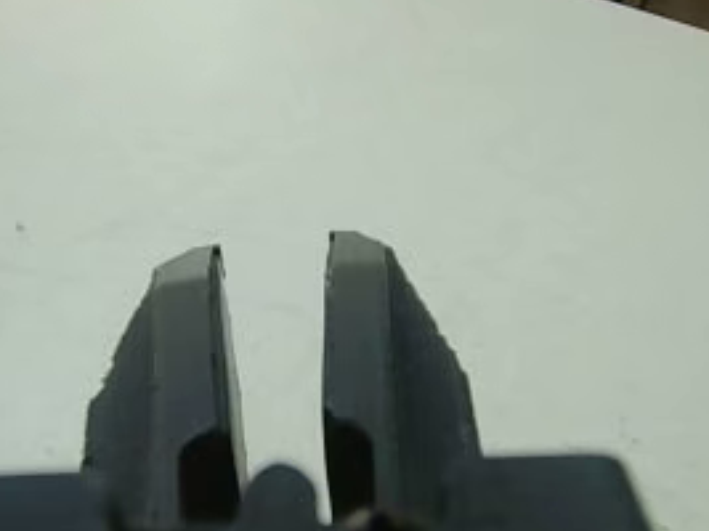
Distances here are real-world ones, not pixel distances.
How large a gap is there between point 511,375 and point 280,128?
165 millimetres

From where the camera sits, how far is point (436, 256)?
0.996 ft

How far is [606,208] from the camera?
356 millimetres

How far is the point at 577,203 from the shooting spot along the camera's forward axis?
35.4 cm

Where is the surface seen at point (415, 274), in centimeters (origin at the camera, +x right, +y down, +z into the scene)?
(2.2, 0.3, 29.1)

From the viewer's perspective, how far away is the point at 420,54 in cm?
45.3

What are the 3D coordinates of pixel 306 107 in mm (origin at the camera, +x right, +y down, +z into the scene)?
(-23, -76, 382)

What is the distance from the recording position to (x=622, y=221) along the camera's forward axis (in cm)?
35.0

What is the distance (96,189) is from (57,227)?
29 millimetres

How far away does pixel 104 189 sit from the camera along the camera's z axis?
0.299 meters

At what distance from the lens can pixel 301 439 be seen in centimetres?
21.9

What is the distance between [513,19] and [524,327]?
302 millimetres

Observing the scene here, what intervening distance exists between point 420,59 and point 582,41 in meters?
0.121

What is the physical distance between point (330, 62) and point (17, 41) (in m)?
0.160

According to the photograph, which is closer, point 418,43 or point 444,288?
point 444,288

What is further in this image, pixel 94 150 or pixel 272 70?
pixel 272 70

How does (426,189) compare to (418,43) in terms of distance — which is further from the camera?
(418,43)

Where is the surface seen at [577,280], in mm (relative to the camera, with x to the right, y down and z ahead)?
(85, 6, 309)

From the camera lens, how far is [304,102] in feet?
1.268

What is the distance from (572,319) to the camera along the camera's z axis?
289 mm
